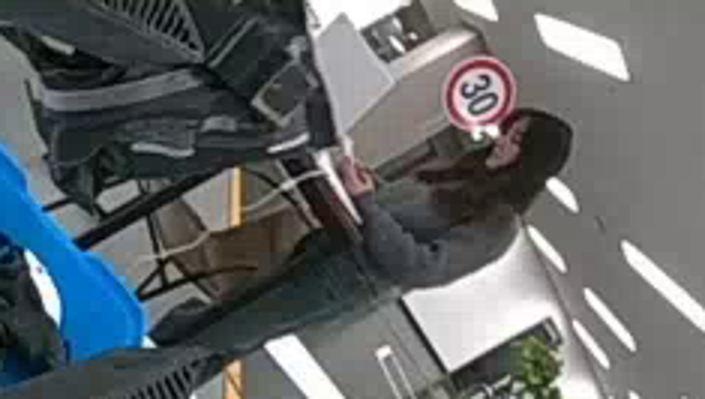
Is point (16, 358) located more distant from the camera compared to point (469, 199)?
no

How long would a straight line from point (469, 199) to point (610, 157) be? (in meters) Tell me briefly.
They're about 3.45 m apart.

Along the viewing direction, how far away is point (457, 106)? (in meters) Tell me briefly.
Its depth is about 4.00 m.

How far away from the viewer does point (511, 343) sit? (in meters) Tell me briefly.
The depth is 8.19 m.

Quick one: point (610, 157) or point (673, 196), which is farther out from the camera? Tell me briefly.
Looks like point (610, 157).

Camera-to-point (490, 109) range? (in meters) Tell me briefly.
Point (490, 109) sits about 4.02 m away.

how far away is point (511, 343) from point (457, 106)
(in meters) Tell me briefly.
Somewhere around 5.05 m.

